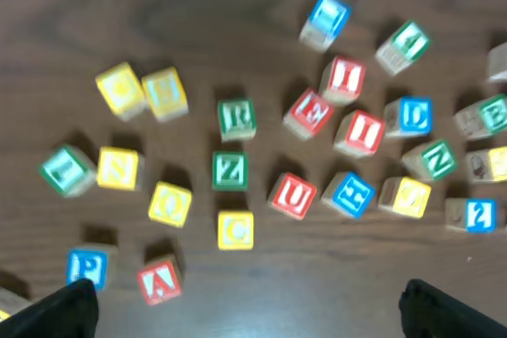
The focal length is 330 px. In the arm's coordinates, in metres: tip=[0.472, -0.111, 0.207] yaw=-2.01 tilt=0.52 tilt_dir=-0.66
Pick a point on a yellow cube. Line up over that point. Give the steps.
Yellow cube: pixel (236, 221)
Where the gripper would land: (217, 234)
Error right in the picture: about 0.016 m
Error up in the picture: about 0.011 m
Picture right, in the arm's axes = (cos(yaw), sin(yaw)) = (cos(-2.01), sin(-2.01)) = (-0.425, -0.905)
Picture up, in the arm's axes = (-sin(yaw), cos(yaw)) = (0.905, -0.425)
Move = error right * picture right + error up * picture up = 0.016 * (-0.425, -0.905) + 0.011 * (0.905, -0.425) = (0.003, -0.019) m
New position = tip + move = (0.472, -0.111) + (0.003, -0.019) = (0.475, -0.130) m
Length of the move = sqrt(0.003^2 + (-0.019)^2) = 0.019 m
Lined up before moving (within 0.02 m)? 0.019 < 0.02, so yes
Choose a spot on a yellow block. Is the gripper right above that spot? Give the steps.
Yellow block: pixel (413, 192)
Where the gripper would land: (217, 234)
Error right in the picture: about 0.174 m
Error up in the picture: about 0.036 m
Picture right, in the arm's axes = (cos(yaw), sin(yaw)) = (cos(-2.01), sin(-2.01)) = (-0.425, -0.905)
Picture up, in the arm's axes = (-sin(yaw), cos(yaw)) = (0.905, -0.425)
Move = error right * picture right + error up * picture up = 0.174 * (-0.425, -0.905) + 0.036 * (0.905, -0.425) = (-0.041, -0.173) m
New position = tip + move = (0.472, -0.111) + (-0.041, -0.173) = (0.431, -0.284) m
Length of the move = sqrt((-0.041)^2 + (-0.173)^2) = 0.178 m
Lined up (within 0.02 m)? 0.178 >= 0.02, so no
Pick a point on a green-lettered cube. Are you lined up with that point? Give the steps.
Green-lettered cube: pixel (229, 162)
Where the gripper would land: (217, 234)
Error right in the picture: about 0.009 m
Error up in the picture: about 0.059 m
Picture right, in the arm's axes = (cos(yaw), sin(yaw)) = (cos(-2.01), sin(-2.01)) = (-0.425, -0.905)
Picture up, in the arm's axes = (-sin(yaw), cos(yaw)) = (0.905, -0.425)
Move = error right * picture right + error up * picture up = 0.009 * (-0.425, -0.905) + 0.059 * (0.905, -0.425) = (0.050, -0.033) m
New position = tip + move = (0.472, -0.111) + (0.050, -0.033) = (0.522, -0.144) m
Length of the move = sqrt(0.050^2 + (-0.033)^2) = 0.060 m
Lined up (within 0.02 m)? 0.060 >= 0.02, so no
